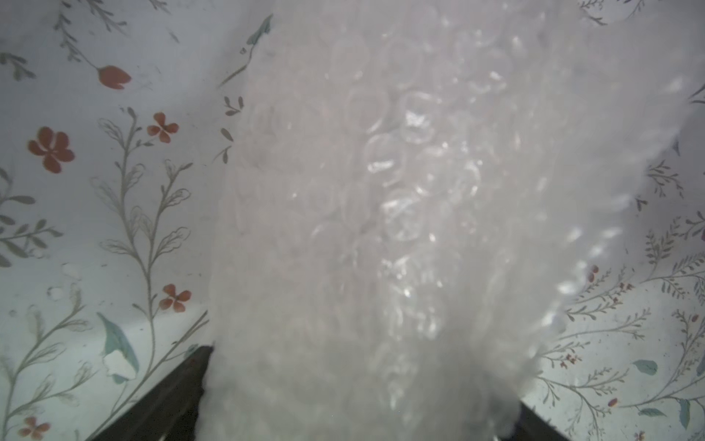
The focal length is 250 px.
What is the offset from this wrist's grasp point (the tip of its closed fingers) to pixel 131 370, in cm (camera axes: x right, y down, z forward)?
(-9.9, 1.8, 2.3)

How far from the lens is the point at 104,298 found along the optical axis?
113mm

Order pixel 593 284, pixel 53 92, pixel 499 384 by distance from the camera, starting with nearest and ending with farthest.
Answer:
pixel 499 384 < pixel 53 92 < pixel 593 284

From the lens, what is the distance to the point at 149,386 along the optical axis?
0.120 metres

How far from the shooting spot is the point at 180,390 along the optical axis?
0.238 feet

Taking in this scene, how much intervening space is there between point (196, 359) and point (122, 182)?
0.261 ft

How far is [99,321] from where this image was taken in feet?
0.372

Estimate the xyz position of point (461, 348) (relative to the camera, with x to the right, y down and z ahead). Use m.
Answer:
(0.042, 0.041, 0.083)

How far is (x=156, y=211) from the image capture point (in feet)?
0.366

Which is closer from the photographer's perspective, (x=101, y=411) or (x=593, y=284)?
(x=101, y=411)

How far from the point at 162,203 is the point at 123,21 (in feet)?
0.235

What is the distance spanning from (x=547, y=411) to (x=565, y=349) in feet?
0.134

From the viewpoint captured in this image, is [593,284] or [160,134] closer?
[160,134]

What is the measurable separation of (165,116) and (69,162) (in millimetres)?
44

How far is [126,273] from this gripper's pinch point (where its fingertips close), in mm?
101

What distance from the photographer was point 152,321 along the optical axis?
0.117m

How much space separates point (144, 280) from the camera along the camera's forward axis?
114mm

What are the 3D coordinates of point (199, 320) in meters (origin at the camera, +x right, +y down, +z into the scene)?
(-0.066, 0.046, 0.120)

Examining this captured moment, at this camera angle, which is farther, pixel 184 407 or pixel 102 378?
pixel 102 378

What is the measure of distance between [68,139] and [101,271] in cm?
5.5

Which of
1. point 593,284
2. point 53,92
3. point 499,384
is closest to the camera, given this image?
point 499,384

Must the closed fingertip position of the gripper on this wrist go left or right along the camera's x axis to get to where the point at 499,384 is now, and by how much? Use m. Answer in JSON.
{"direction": "right", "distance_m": 0.047}

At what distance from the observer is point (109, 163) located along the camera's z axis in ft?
0.350

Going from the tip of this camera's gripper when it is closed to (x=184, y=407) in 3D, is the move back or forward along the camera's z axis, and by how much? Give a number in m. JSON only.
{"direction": "back", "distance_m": 0.022}

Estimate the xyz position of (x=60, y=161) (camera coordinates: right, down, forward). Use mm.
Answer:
(-117, -23, 104)

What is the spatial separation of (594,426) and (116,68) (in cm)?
33.5

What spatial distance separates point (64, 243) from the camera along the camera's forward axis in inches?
4.24
